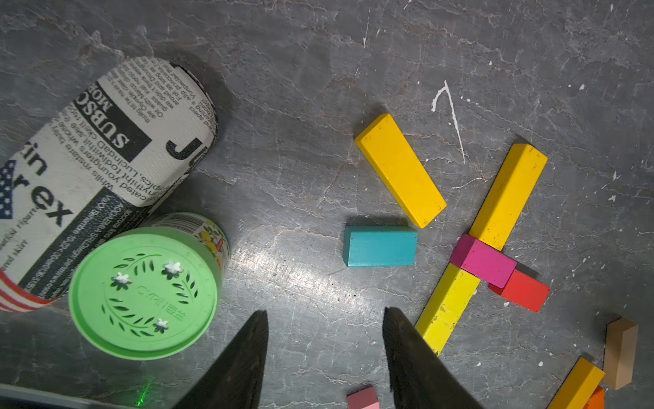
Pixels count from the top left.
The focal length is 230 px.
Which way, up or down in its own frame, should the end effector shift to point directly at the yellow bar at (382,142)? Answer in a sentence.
In the gripper frame, pointing straight at the yellow bar at (382,142) requires the gripper to move up.
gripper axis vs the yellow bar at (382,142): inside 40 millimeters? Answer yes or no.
no
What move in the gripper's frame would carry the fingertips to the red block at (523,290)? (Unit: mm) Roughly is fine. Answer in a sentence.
Measured from the fingertips in gripper coordinates, the red block at (523,290) lies 200 millimeters to the right, 97 millimeters down and 104 millimeters forward.
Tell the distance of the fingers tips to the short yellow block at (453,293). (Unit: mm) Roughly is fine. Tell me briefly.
About 171 millimeters.
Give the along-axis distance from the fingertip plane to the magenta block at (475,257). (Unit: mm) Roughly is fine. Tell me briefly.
102 millimeters in the pointing direction.
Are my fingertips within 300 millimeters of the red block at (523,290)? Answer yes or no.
yes
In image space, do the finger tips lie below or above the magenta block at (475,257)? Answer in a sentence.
The finger tips appear below the magenta block at (475,257) in the photo.
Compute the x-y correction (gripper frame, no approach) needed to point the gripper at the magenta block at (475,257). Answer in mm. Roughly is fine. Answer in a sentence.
You'd move 138 millimeters to the right and 55 millimeters down.
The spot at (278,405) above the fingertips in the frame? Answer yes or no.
No.
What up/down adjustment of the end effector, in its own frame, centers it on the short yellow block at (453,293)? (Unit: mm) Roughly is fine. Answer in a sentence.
Shift 84 millimeters down.
